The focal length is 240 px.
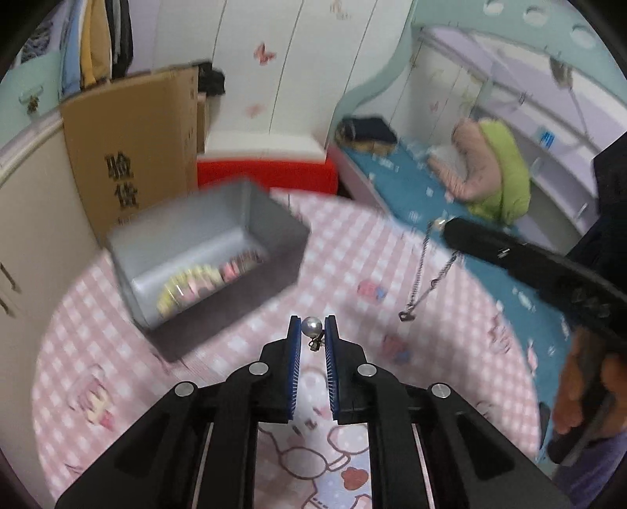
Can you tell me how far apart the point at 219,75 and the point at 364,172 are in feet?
2.863

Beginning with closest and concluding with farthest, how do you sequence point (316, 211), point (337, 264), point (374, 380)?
1. point (374, 380)
2. point (337, 264)
3. point (316, 211)

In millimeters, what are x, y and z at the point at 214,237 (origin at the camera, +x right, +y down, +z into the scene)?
(-104, -27, 235)

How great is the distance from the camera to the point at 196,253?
8.92 inches

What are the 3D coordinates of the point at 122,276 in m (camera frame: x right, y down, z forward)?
(-0.144, 0.010, 0.139)

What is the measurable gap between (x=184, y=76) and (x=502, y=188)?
155.6 cm

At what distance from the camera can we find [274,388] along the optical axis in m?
0.073

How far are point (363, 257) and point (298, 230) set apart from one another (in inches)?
4.30

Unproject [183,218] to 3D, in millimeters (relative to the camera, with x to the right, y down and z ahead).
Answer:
(-115, -39, 187)

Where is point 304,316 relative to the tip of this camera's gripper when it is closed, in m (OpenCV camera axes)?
(-0.009, 0.012, 0.081)

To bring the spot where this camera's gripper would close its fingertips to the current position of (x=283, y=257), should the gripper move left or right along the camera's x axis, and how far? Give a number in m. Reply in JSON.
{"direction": "left", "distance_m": 0.022}

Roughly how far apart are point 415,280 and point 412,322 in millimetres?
63

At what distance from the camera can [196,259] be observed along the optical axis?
224 millimetres

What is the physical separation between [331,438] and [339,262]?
17.8 centimetres

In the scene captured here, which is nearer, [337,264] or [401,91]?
[337,264]

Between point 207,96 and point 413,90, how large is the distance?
1304 mm

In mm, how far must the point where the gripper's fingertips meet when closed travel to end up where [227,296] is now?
60

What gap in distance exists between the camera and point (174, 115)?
1.688ft

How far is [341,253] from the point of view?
10.77 inches

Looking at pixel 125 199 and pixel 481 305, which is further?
pixel 125 199

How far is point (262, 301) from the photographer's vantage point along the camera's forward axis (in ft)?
0.649

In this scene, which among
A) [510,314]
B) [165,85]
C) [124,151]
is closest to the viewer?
[165,85]

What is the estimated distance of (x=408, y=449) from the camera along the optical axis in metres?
0.044

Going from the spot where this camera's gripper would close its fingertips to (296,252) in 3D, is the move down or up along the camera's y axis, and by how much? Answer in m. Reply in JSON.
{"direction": "up", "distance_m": 0.043}

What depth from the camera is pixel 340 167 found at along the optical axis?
133.5 centimetres

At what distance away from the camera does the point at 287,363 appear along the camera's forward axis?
0.282 ft

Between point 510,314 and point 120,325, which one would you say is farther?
point 510,314
